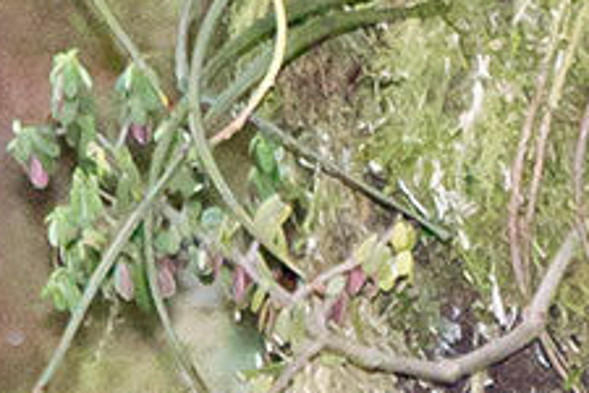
What is the distance between the camera and the twig located at 456,360?
A. 560mm
B. 331mm
C. 948mm
D. 195mm

C.

How wide must the gripper open to fit around the twig located at 456,360? No need to be exact.

7mm

